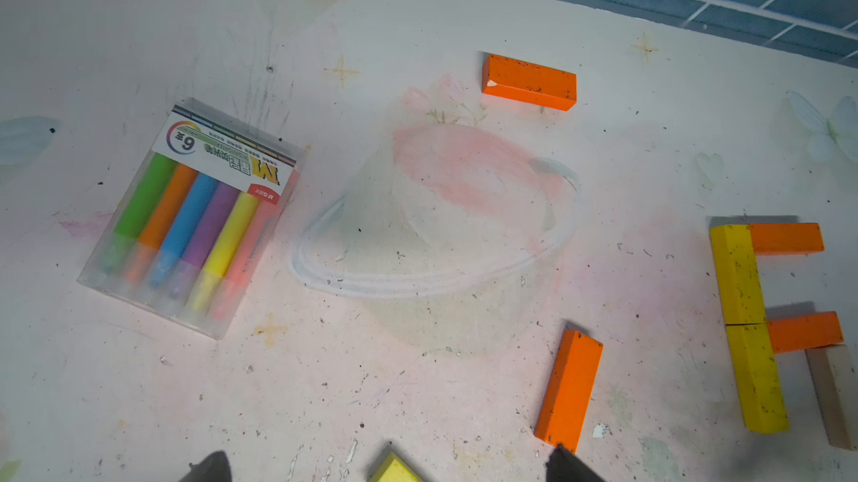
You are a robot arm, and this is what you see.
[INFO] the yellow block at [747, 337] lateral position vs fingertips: 329 millimetres to the right
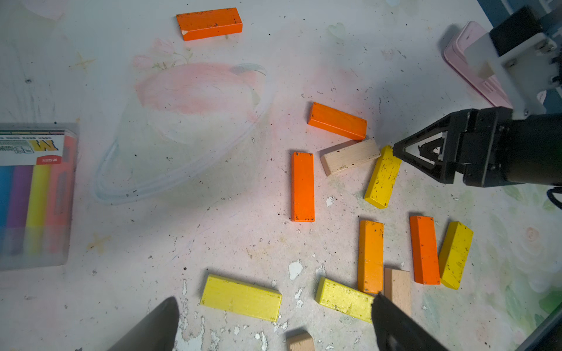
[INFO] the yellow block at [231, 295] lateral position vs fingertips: 50 millimetres to the left
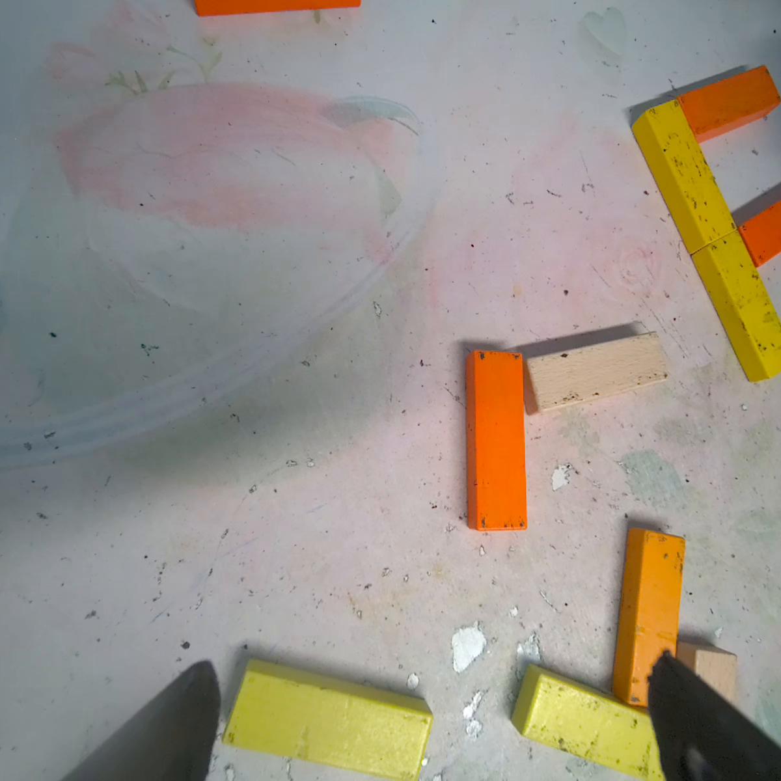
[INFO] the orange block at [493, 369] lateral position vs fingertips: 30 millimetres to the right
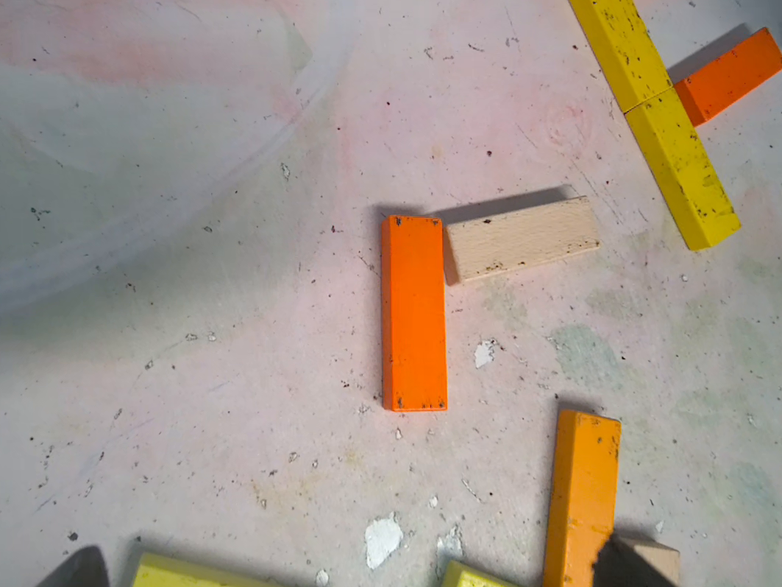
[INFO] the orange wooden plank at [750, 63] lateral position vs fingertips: 254 millimetres to the right
